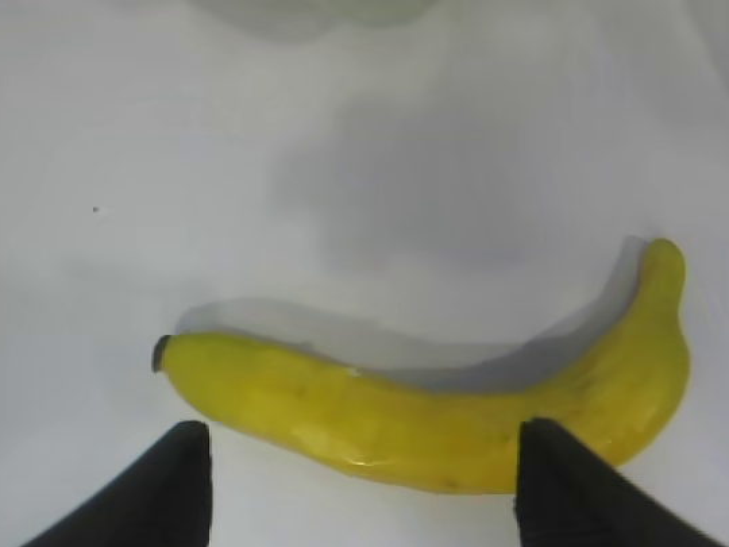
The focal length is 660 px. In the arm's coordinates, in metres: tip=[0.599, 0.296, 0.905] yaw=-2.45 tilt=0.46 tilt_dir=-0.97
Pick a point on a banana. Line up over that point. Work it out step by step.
Banana: at (434, 422)
Spot straight below the gripper: (346, 414)
Error right in the image ≈ 0.028 m
Error up in the image ≈ -0.002 m
Image right, in the arm's axes = (cos(yaw), sin(yaw)) = (cos(-2.45), sin(-2.45)) = (-0.770, -0.638)
Image up, in the arm's axes = (-sin(yaw), cos(yaw)) = (0.638, -0.770)
Move = error right × image right + error up × image up = 0.028 × (-0.770, -0.638) + (-0.002) × (0.638, -0.770) = (-0.023, -0.016) m
Target = tip + move = (0.599, 0.296) + (-0.023, -0.016) = (0.576, 0.280) m
Length of the move = √((-0.023)² + (-0.016)²) = 0.028 m
Lined up to begin with (within 0.02 m)? 0.028 ≥ 0.02, so no
